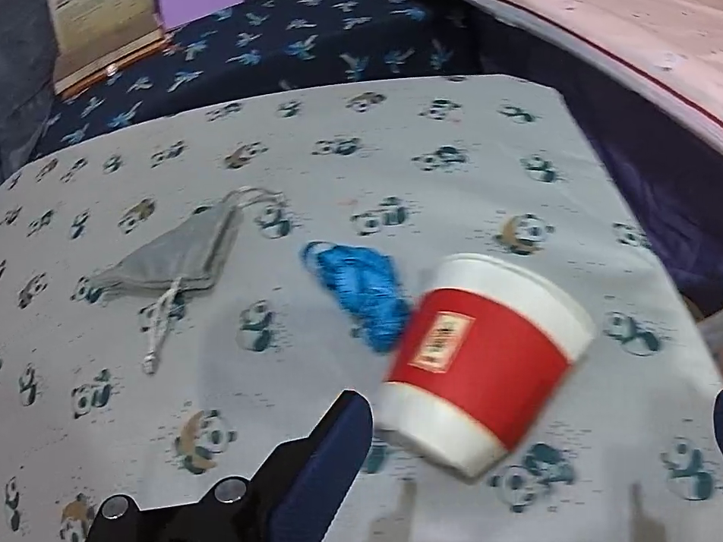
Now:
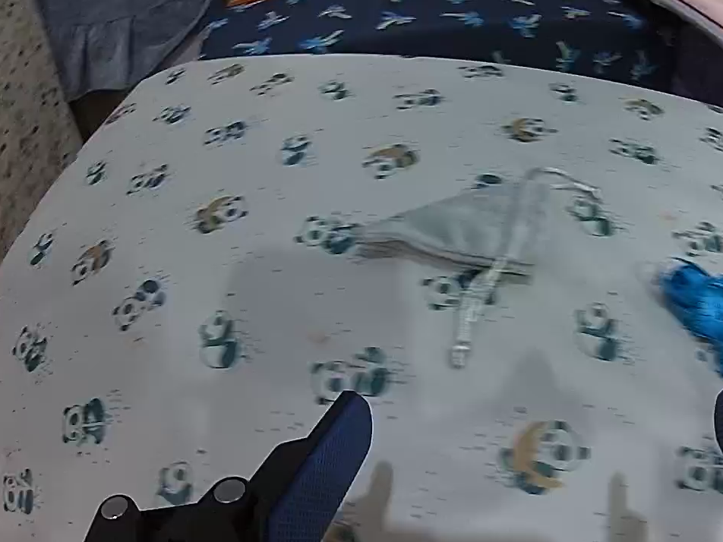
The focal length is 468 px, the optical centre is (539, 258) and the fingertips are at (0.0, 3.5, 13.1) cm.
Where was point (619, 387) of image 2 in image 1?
[266, 374]
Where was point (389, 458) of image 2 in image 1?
[110, 453]
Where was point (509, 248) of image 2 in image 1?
[182, 269]
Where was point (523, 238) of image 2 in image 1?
[192, 258]
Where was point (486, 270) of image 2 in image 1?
[168, 291]
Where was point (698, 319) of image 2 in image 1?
[343, 297]
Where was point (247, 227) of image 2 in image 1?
[45, 296]
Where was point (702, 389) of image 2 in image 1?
[345, 365]
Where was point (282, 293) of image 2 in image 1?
[61, 341]
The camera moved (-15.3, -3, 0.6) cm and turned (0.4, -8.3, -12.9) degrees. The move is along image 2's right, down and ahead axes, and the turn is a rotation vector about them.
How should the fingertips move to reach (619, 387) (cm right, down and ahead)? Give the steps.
In image 1: (266, 374)
Lens distortion: too large to triangulate
Estimated depth ≈ 21.1 cm
Right of the camera ≈ 3.7 cm
Down from the camera ≈ 6.0 cm
Offset = (right, down, depth) - fingertips = (3.7, 6.0, 21.1) - (0.0, 3.5, 13.1) = (3.7, 2.5, 8.0) cm
Between the fingers? no
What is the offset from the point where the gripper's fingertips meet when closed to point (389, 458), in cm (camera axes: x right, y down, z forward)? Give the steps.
In image 1: (110, 453)
Lens distortion: too large to triangulate
Estimated depth ≈ 17.2 cm
Right of the camera ≈ -6.1 cm
Down from the camera ≈ 8.2 cm
Offset = (right, down, depth) - fingertips = (-6.1, 8.2, 17.2) - (0.0, 3.5, 13.1) = (-6.1, 4.7, 4.1) cm
Between the fingers? no
